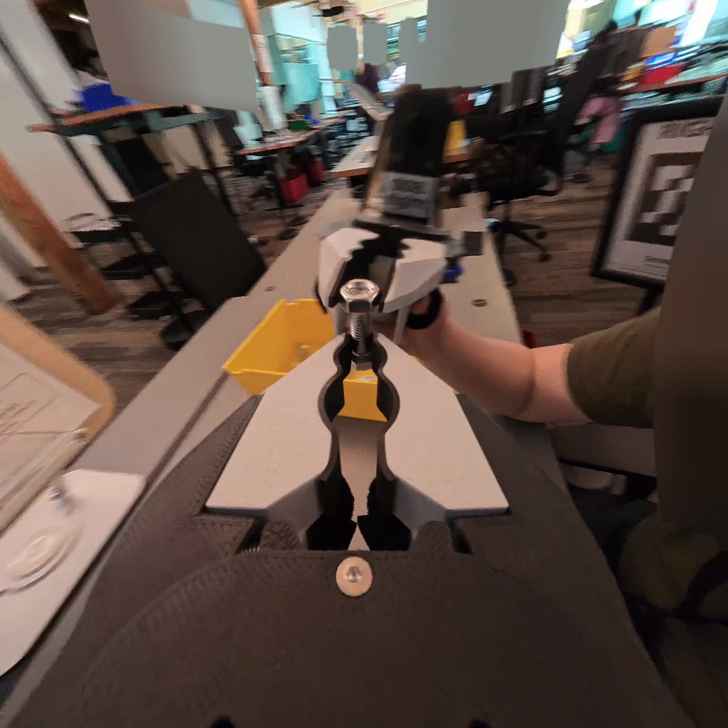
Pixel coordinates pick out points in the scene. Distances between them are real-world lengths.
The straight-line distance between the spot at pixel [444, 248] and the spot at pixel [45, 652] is 0.566 m.
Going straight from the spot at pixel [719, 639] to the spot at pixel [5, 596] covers 0.750 m.
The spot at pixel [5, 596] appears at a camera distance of 0.373 m.
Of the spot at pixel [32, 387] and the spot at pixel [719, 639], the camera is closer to the spot at pixel [719, 639].
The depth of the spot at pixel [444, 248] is 0.188 m.
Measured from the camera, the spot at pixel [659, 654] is 0.299 m away.
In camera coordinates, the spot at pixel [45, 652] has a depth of 0.329 m.
